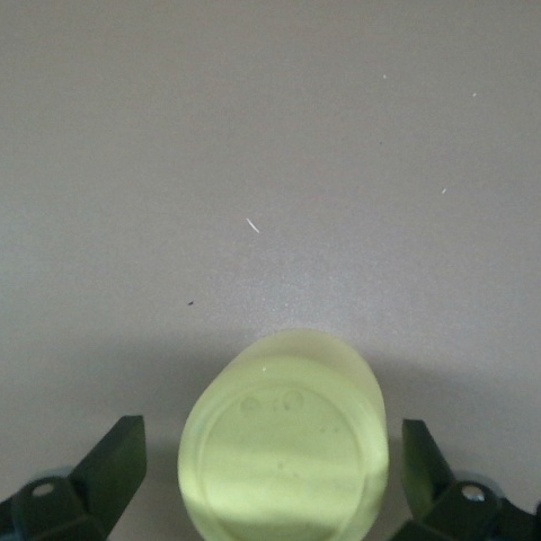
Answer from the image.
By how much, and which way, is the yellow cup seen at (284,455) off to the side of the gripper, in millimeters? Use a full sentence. The lateral shift required before the jaws line up with the yellow cup seen at (284,455) is 5 mm to the right.
